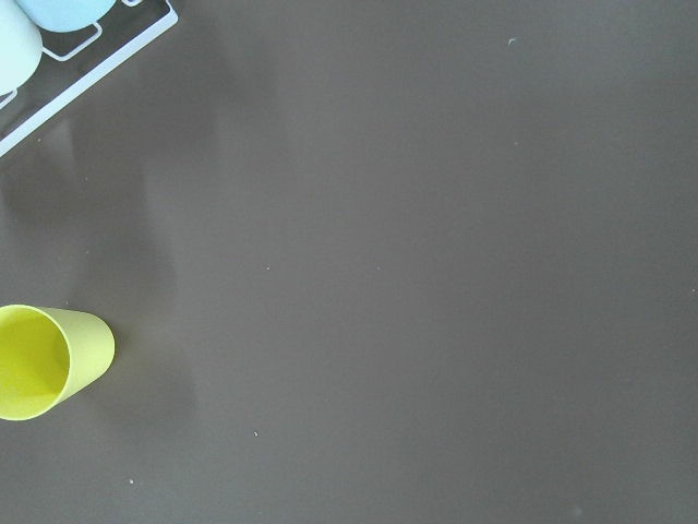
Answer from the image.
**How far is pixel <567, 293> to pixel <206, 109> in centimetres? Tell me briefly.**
Pixel <567, 293> and pixel <206, 109> are 33 centimeters apart.

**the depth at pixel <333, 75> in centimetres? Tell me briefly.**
Measured from the camera, pixel <333, 75> is 41 centimeters away.

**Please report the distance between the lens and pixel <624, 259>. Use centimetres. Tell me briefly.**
The camera is separated from pixel <624, 259> by 40 centimeters.

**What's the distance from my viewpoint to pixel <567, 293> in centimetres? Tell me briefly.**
The camera depth at pixel <567, 293> is 40 centimeters.

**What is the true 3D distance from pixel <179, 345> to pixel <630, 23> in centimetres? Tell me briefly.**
Pixel <179, 345> and pixel <630, 23> are 45 centimeters apart.

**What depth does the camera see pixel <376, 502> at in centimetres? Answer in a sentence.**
Seen from the camera, pixel <376, 502> lies at a depth of 40 centimeters.

